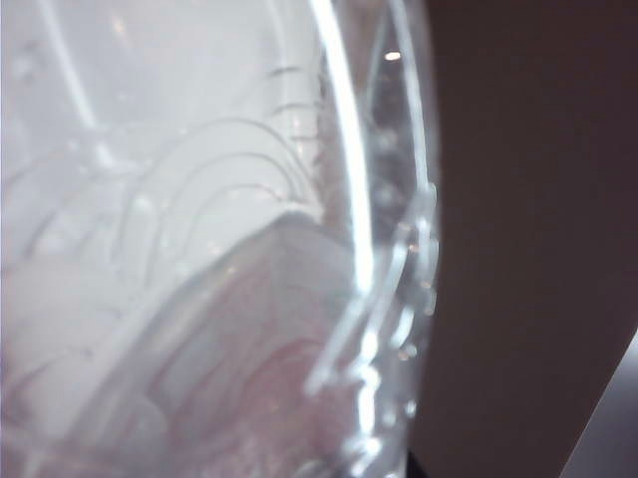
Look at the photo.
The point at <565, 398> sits 55 cm from the camera.
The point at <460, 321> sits 59 cm from the camera.
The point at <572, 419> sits 55 cm from the camera.
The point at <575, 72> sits 44 cm from the camera.
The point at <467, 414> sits 63 cm from the camera.
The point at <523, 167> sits 49 cm from the camera.
